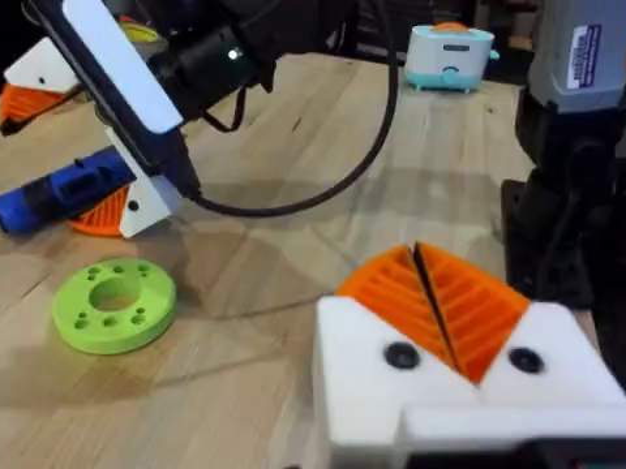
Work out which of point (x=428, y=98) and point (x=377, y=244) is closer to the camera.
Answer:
Point (x=377, y=244)
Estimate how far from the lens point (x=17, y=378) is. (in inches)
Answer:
12.4 in
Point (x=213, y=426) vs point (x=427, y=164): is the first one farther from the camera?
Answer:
No
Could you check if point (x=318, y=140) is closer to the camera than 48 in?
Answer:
Yes
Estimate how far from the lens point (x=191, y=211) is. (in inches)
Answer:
19.1 in
